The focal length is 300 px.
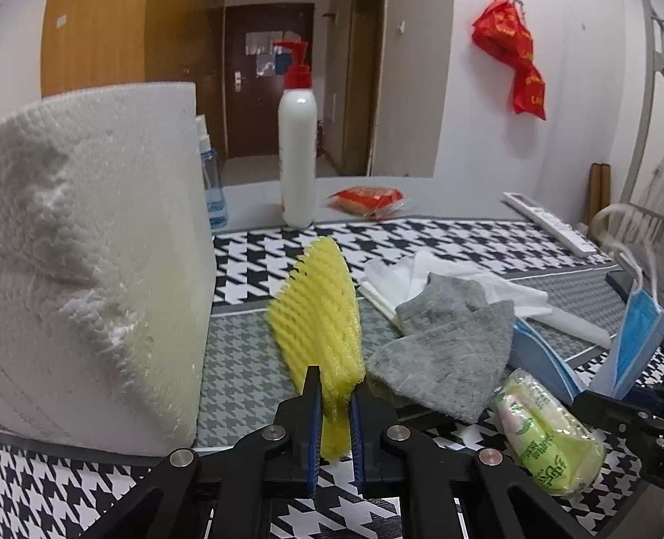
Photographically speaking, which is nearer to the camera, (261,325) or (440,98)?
(261,325)

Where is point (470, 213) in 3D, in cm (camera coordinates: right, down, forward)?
(19.4, -8.1, 38.7)

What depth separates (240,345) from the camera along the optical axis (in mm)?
186

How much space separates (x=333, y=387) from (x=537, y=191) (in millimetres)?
1913

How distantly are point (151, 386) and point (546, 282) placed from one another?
343mm

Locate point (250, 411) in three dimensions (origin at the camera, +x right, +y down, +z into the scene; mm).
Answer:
(-45, 77, 148)

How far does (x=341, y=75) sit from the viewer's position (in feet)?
8.078

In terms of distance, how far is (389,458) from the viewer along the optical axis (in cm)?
6.7

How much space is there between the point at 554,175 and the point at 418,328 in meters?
1.898

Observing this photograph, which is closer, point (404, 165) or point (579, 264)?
point (579, 264)

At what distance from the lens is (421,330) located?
7.34 inches

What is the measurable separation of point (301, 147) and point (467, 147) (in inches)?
50.09

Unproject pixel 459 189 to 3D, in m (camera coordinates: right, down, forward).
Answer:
(0.216, -0.140, 0.469)

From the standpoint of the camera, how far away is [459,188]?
0.479m

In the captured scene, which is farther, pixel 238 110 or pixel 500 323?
pixel 238 110

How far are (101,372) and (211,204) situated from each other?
0.866ft

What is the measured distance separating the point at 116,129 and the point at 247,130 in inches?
147.91

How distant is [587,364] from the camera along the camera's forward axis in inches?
6.72

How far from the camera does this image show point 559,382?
12.2cm

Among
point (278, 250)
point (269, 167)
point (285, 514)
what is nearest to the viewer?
point (285, 514)

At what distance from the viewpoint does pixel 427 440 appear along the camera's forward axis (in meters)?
0.070

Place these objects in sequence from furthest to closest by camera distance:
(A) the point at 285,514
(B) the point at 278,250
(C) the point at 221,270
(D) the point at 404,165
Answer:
(D) the point at 404,165, (B) the point at 278,250, (C) the point at 221,270, (A) the point at 285,514

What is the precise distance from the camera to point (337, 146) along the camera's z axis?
2869 millimetres
